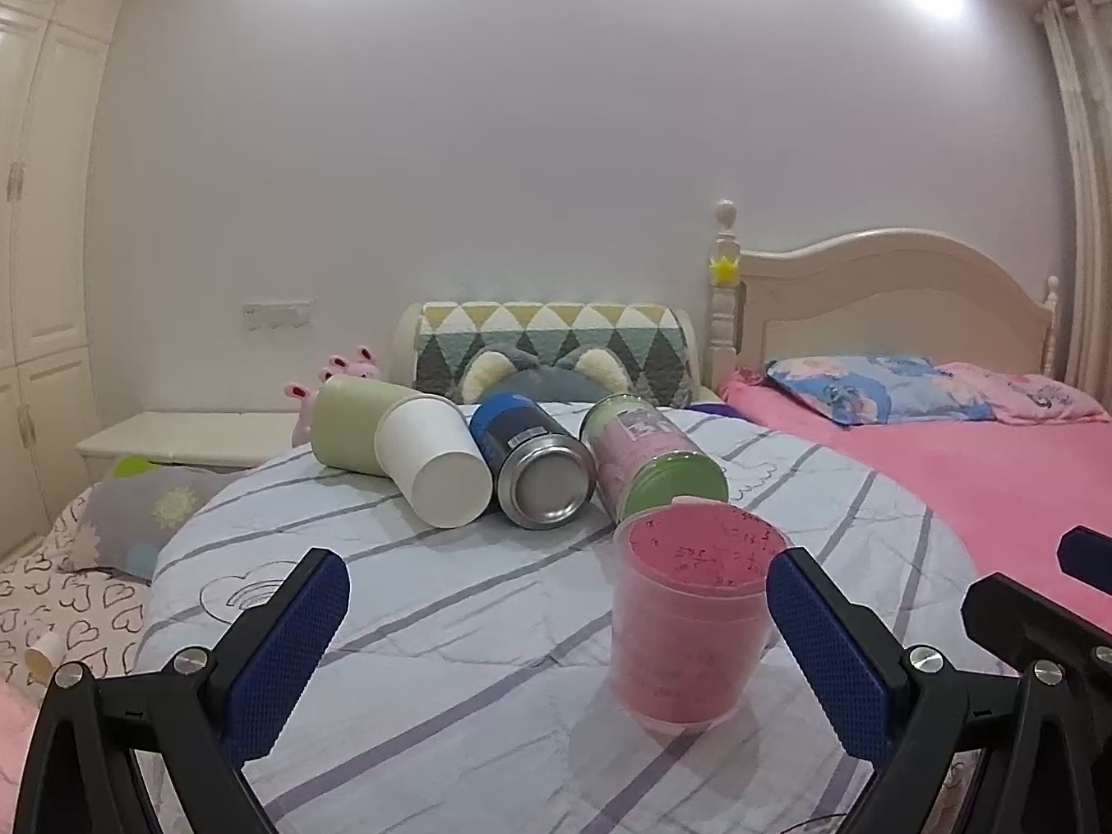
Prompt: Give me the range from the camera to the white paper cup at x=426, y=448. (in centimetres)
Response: 29.8 centimetres

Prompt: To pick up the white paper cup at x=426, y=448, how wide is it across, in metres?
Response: 0.056 metres

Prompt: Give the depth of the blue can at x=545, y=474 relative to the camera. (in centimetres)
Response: 30.1 centimetres

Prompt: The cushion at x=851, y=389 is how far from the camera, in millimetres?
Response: 1069 millimetres

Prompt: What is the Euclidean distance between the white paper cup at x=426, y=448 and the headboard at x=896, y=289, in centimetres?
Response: 161.3 centimetres

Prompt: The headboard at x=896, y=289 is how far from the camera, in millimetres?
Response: 1328 millimetres

